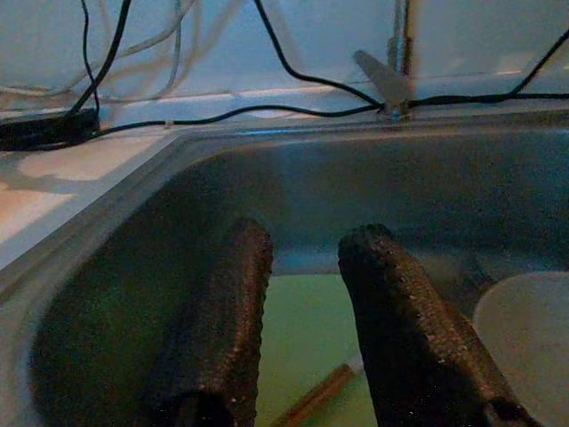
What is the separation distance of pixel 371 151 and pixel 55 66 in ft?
1.42

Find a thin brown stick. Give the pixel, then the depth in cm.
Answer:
(315, 397), 29.0 cm

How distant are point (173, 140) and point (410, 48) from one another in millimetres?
290

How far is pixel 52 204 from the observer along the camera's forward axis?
28.9 centimetres

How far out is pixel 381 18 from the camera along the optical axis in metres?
0.42

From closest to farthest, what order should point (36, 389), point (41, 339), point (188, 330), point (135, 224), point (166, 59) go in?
point (188, 330) → point (36, 389) → point (41, 339) → point (135, 224) → point (166, 59)

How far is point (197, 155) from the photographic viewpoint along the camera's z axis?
384 mm

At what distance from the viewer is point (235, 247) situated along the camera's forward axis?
0.08m

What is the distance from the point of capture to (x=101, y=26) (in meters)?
0.44

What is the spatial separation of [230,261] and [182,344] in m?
0.02

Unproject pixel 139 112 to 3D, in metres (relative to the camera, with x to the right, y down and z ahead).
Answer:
(-0.203, -0.133, 0.495)

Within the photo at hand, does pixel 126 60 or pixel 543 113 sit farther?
pixel 126 60

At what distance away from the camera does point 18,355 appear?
14.5cm

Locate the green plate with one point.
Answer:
(302, 328)

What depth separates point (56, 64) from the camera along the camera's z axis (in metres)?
0.48

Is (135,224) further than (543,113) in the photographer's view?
No

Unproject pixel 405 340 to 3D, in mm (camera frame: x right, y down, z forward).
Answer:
(22, 24, 64)

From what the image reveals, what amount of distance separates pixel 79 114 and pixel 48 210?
0.820ft

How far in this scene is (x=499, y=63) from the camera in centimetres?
44.0
